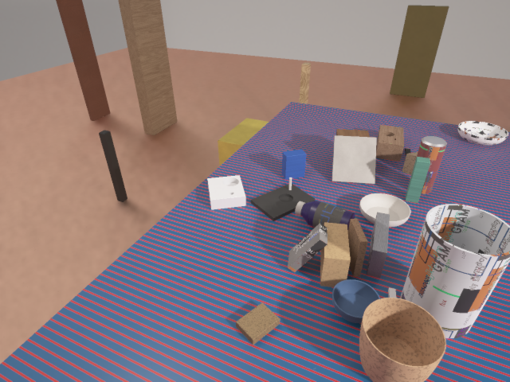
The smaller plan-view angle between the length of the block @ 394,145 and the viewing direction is 19°.
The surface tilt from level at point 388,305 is 88°.
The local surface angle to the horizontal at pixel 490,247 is 89°.
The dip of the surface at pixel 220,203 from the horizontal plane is 89°.
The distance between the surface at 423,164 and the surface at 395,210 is 0.117 m.
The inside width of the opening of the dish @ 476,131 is 0.132 m.
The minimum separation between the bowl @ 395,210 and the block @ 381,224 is 0.014 m.
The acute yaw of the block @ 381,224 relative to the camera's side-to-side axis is 70°.
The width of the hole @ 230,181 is 0.040 m.
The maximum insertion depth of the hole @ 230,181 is 0.015 m.
